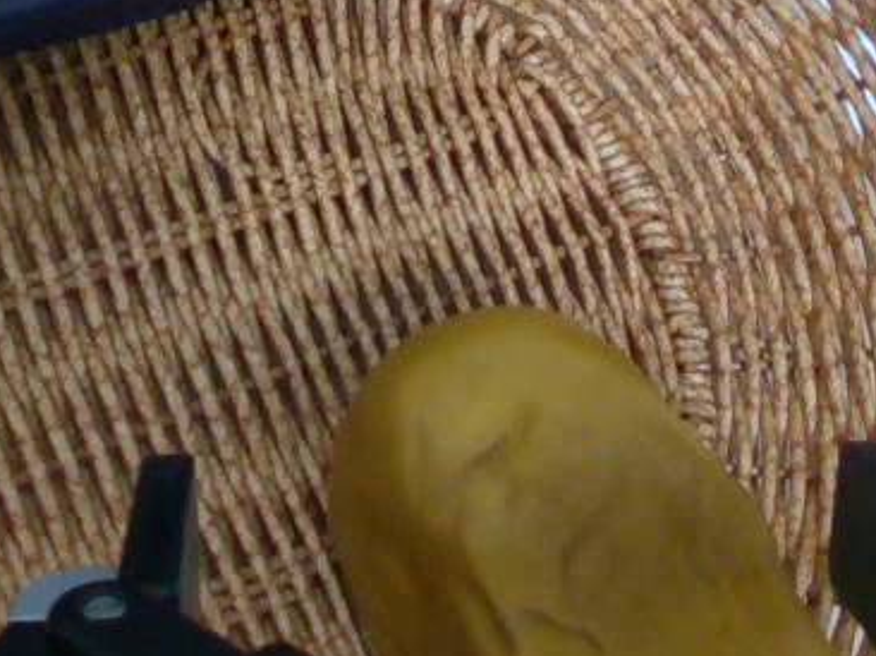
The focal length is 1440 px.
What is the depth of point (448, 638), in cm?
20.3
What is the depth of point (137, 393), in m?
0.237
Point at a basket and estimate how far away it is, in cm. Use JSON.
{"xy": [671, 68], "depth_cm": 27.3}
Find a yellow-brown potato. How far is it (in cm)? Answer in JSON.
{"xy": [554, 554], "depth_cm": 19.8}
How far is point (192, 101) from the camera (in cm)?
25.3
